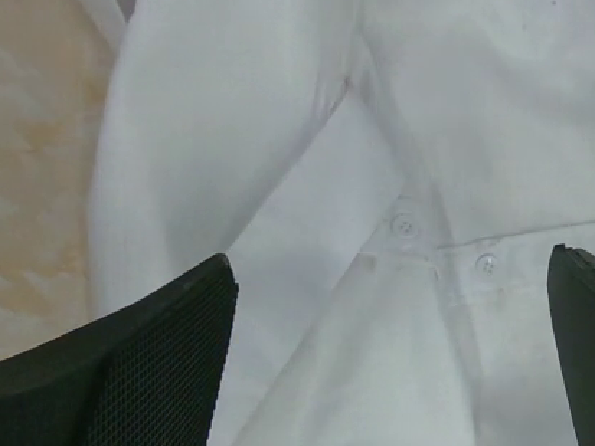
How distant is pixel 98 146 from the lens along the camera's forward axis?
287 mm

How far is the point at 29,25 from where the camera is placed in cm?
30.2

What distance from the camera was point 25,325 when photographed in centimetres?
30.4

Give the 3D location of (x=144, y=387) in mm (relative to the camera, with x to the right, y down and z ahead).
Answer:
(-22, 24, 99)

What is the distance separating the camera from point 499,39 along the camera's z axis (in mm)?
285

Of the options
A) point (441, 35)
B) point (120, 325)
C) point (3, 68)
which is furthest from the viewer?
point (3, 68)

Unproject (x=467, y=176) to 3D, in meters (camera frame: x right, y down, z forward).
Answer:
(0.081, -0.022, 0.287)

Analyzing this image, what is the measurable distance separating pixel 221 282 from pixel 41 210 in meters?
0.193

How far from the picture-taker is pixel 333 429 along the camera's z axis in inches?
11.62

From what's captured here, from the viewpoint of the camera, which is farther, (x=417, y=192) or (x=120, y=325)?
(x=417, y=192)

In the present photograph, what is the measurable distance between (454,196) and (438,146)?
0.025 m

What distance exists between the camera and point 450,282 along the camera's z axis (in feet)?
0.953

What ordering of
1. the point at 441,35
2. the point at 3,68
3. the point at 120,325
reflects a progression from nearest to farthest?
the point at 120,325
the point at 441,35
the point at 3,68

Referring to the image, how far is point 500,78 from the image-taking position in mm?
285

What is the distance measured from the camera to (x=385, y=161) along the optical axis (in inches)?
11.45

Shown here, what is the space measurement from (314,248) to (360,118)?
0.211 ft

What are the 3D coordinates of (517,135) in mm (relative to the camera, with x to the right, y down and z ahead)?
(106, -42, 285)

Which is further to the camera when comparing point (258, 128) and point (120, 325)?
point (258, 128)

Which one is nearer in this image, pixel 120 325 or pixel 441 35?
pixel 120 325

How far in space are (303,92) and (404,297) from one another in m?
0.107

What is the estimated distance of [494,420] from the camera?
0.291 meters
